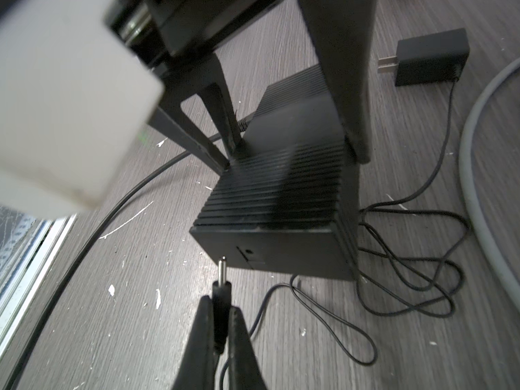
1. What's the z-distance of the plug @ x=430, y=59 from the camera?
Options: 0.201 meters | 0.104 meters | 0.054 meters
0.201 meters
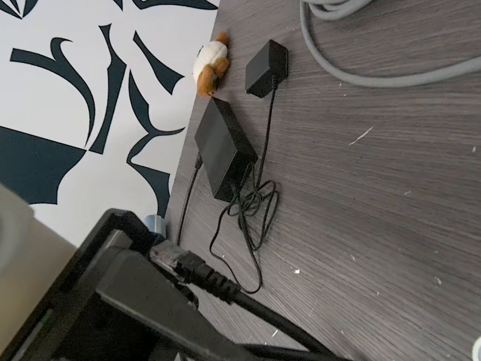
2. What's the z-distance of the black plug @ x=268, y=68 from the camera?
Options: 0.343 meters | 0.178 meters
0.343 meters
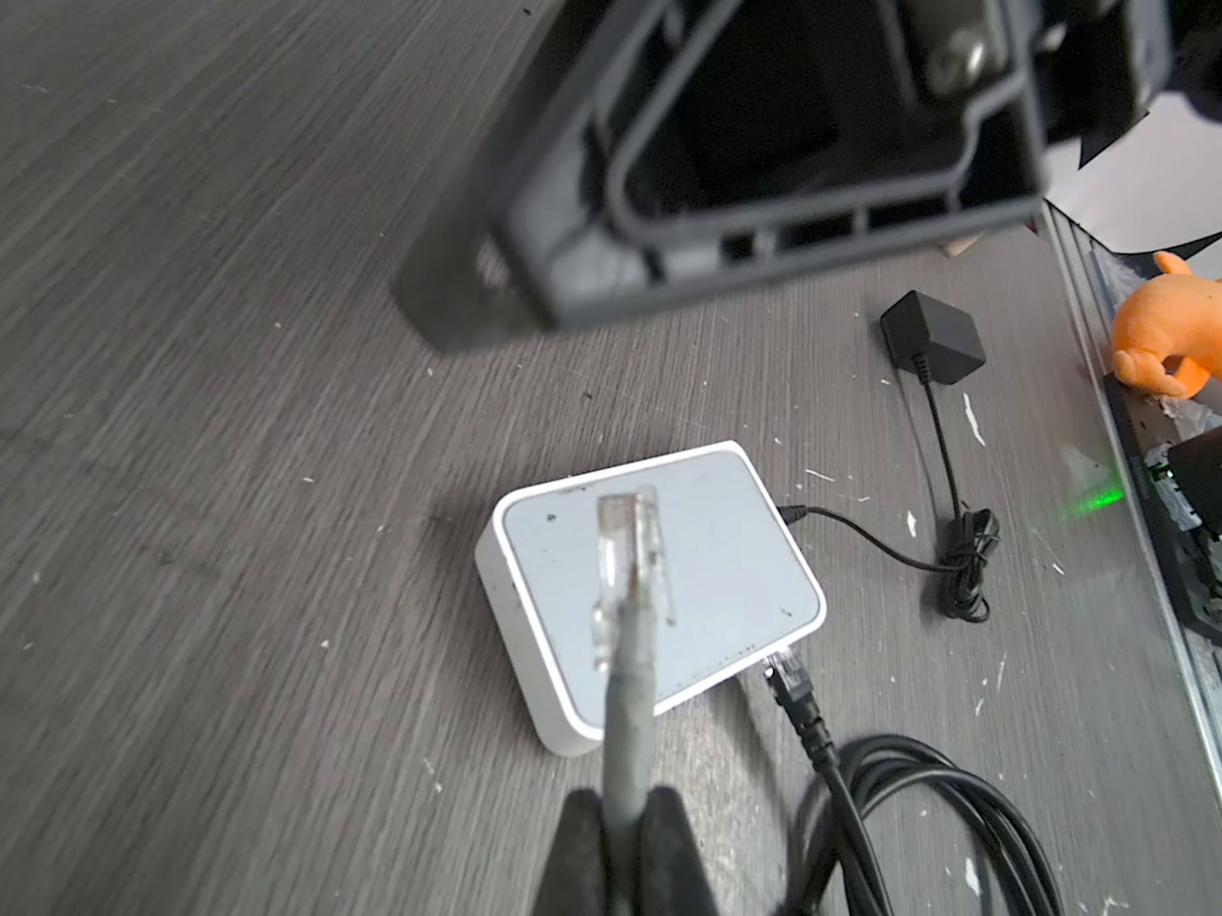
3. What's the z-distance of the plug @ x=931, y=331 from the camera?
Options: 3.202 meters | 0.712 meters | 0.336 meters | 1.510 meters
0.336 meters
